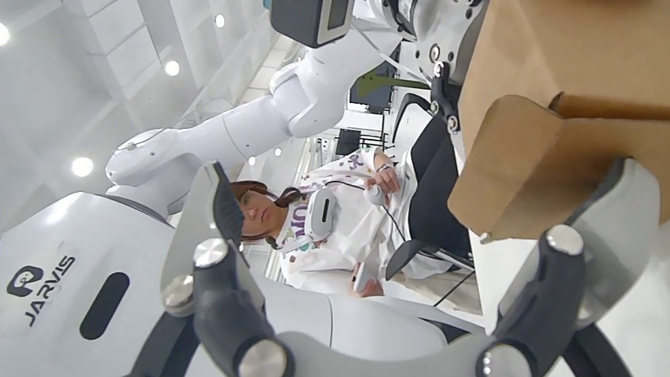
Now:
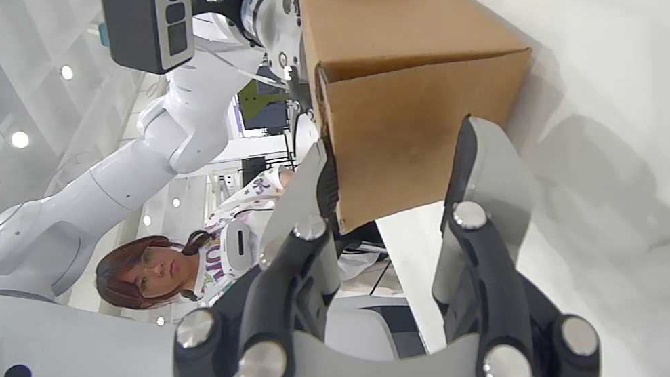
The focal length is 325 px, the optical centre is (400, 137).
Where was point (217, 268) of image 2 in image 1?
[300, 226]
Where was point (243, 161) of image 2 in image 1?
[341, 130]
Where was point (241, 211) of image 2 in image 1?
[332, 181]
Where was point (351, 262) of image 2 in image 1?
[423, 264]
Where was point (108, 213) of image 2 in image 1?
[228, 155]
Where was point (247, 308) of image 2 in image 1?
on the gripper
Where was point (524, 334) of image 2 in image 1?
on the gripper
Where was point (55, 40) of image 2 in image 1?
out of view
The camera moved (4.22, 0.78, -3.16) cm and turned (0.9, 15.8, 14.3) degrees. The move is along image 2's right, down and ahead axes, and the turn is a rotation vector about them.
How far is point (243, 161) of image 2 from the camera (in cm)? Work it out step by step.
Match in image 1: (341, 130)
Lens distortion: small
With the camera's turn undone = (341, 130) rotated by (-0.9, -15.8, -14.3) degrees = (243, 163)
Disparity in y = 163 - 161 = 2 px, too small to triangulate
Estimated depth ≈ 522.2 cm
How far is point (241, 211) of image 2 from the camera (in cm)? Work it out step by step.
Match in image 1: (332, 181)
Lens distortion: small
With the camera's turn undone = (332, 181) rotated by (-0.9, -15.8, -14.3) degrees = (246, 220)
Disparity in y = 220 - 211 = 9 px, too small to triangulate
Estimated depth ≈ 97.6 cm
